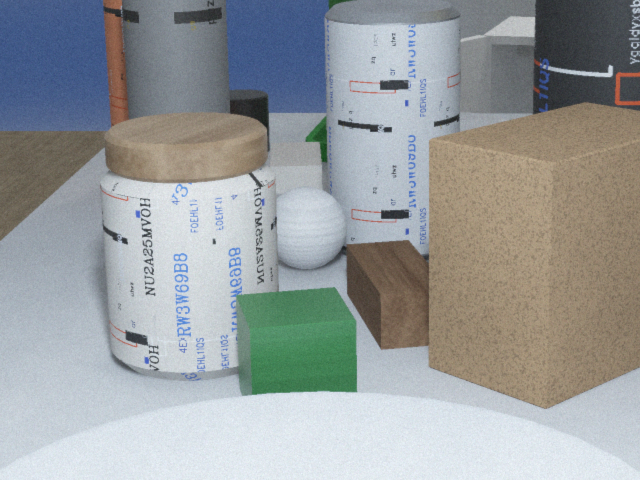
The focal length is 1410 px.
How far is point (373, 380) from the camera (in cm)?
54.8
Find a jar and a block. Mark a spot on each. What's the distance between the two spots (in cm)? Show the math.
Jar: at (186, 239), depth ≈ 52.9 cm
Block: at (390, 292), depth ≈ 57.5 cm
Difference in the image plane ≈ 8.2 cm
Depth difference = 57.5 − 52.9 = 4.6 cm
Straight-line distance = √(difference in the image plane² + depth difference²) = √(8.2² + 4.6²) = 9.4 cm
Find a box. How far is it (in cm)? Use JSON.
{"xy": [537, 252], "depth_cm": 50.4}
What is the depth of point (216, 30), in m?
0.714
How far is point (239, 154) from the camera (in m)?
0.532
